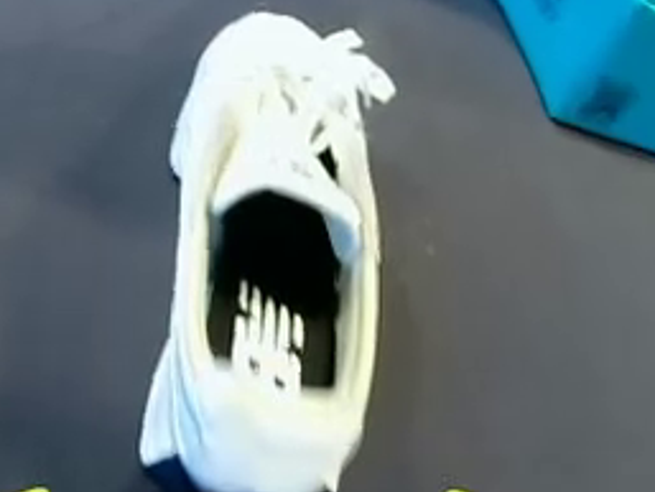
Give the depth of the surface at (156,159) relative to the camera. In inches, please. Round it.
12 inches

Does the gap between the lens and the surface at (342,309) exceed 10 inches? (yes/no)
No

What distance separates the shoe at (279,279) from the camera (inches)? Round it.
10 inches

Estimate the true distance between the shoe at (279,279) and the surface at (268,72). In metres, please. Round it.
0.09 metres

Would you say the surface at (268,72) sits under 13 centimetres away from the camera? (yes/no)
No

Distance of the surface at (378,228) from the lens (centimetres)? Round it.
32 centimetres

